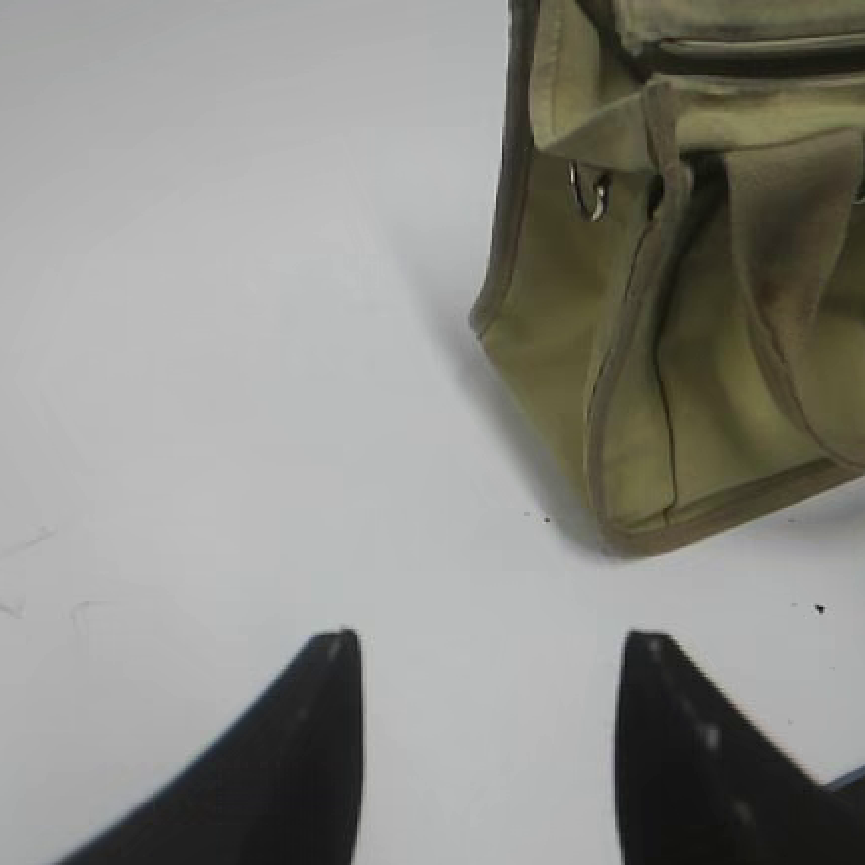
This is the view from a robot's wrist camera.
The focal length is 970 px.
Find the depth of the bag located at (729, 358). (in cm) A rough figure will do. Return JSON.
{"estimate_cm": 33}

Where does the bag located at (729, 358) sit laterally compared with the fingertips? (in cm) A rough figure will do. Return JSON. Positive means left.
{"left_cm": -8}

